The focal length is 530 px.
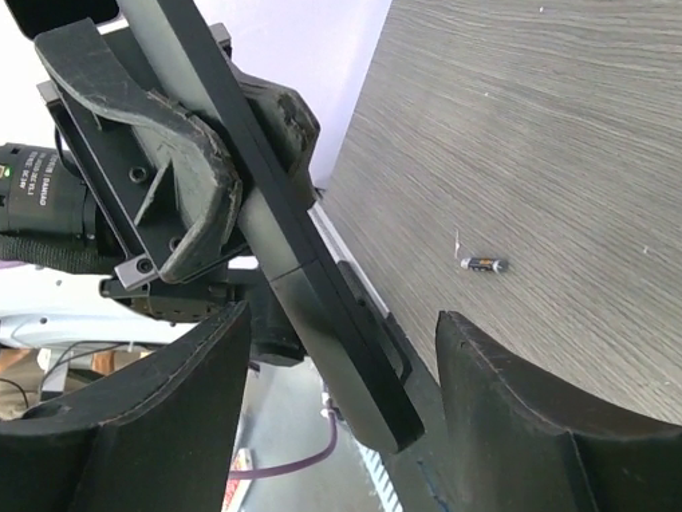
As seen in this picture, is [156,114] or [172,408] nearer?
[172,408]

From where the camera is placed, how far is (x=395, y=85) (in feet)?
1.899

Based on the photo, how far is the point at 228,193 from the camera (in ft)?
0.423

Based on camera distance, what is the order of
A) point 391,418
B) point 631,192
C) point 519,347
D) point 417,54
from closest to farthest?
point 391,418
point 631,192
point 519,347
point 417,54

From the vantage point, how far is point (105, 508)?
0.206ft

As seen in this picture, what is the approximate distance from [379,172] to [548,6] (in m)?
0.247

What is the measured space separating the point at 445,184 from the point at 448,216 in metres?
0.031

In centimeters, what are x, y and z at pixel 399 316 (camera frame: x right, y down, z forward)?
(5.5, 5.7, 49.1)

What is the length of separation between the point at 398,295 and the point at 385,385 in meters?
0.364

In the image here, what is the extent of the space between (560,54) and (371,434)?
1.040 feet

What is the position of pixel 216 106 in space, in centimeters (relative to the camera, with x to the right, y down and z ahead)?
(-3.0, -3.7, 12.8)

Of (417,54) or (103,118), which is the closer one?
(103,118)

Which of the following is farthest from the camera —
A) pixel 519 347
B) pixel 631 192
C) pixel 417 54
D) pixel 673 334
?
pixel 417 54

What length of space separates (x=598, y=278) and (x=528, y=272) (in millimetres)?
56

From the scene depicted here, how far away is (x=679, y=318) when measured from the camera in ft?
0.823

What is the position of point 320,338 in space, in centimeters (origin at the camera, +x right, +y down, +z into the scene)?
(-0.5, 2.2, 13.9)

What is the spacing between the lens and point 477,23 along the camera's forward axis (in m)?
0.452

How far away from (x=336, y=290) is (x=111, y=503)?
78 mm

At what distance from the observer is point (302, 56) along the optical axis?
0.681 m

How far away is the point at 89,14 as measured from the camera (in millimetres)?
220

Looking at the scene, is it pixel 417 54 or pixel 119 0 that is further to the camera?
pixel 417 54

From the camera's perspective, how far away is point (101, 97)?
0.168 metres

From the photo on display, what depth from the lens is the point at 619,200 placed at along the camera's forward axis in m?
0.293
